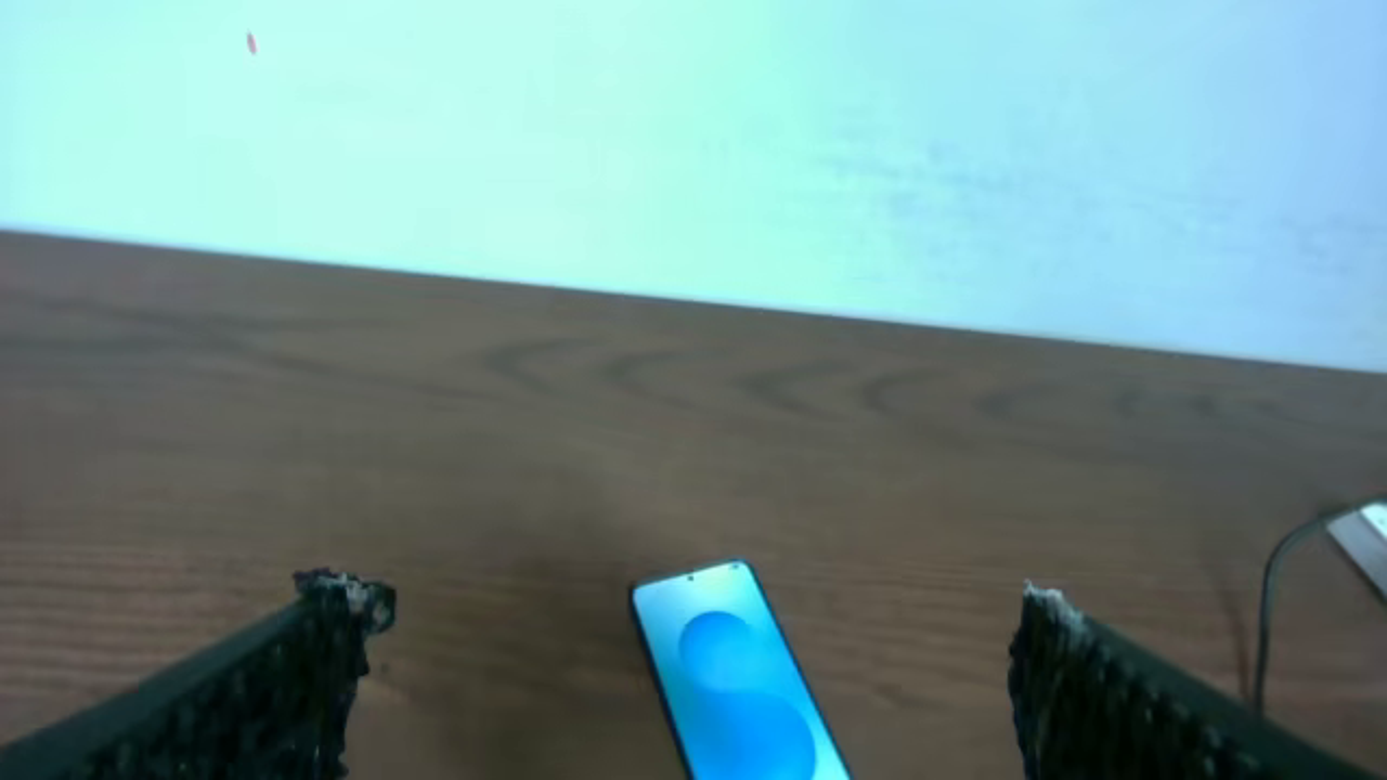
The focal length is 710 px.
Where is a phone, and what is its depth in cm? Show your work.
Location: (744, 716)
Opposite edges: (666, 708), (794, 661)
Span in pixels = √((794 - 666)² + (708 - 661)²) = 136 px
Physical span ≈ 7.3 cm
Depth = focal length × physical span / span in pixels = 710 × 7.3 / 136 = 38.1 cm
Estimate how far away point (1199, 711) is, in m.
0.07
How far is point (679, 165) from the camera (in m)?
0.54
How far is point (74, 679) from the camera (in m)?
0.32
